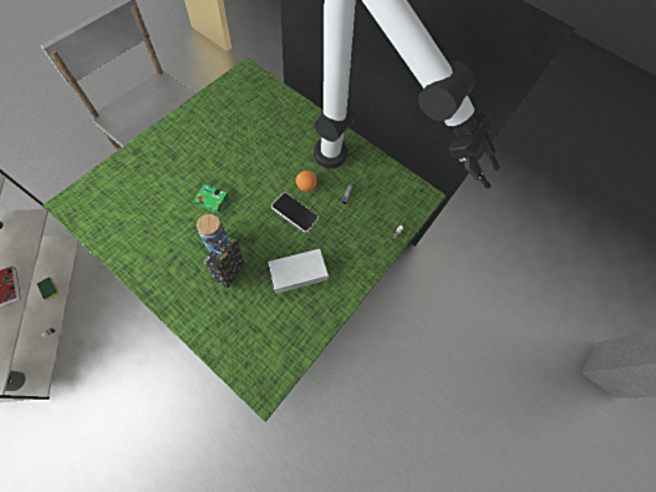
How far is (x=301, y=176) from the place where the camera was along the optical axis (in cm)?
121.9

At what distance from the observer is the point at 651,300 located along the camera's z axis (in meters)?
2.13

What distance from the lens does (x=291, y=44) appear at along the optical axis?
158.0 cm

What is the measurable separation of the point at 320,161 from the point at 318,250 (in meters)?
0.33

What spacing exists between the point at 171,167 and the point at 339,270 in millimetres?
654

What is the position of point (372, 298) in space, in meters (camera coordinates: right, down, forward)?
(0.231, 0.271, 2.018)

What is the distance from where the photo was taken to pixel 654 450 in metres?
1.84

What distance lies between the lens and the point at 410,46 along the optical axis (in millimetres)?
769

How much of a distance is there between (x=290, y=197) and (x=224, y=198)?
0.685ft

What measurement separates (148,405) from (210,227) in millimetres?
1154

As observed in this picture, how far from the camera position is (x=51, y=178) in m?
2.14

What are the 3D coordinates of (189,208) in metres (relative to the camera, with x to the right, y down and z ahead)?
(-0.438, -0.118, 1.211)

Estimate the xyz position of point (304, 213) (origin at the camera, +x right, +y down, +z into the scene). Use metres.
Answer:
(-0.077, -0.103, 1.225)

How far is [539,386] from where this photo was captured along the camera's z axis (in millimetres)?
1913

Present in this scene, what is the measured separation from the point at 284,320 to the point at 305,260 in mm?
179

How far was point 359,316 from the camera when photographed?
1.98 metres

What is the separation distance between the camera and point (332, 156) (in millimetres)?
1276
